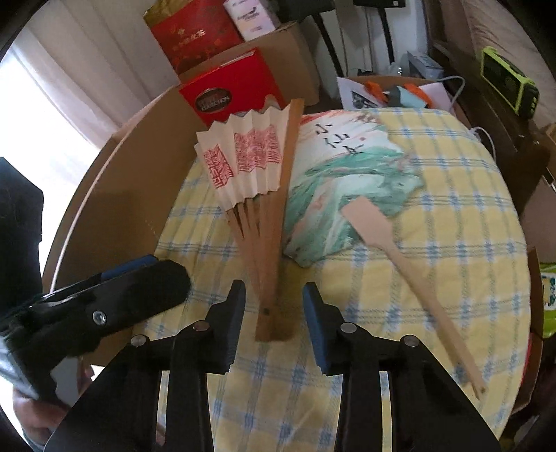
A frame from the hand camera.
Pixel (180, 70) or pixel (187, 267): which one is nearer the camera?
pixel (187, 267)
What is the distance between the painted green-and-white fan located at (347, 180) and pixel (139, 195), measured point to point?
about 22.9 cm
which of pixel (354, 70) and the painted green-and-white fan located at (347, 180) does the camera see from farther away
pixel (354, 70)
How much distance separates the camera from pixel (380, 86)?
about 44.8 cm
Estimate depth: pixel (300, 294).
about 15.1 cm
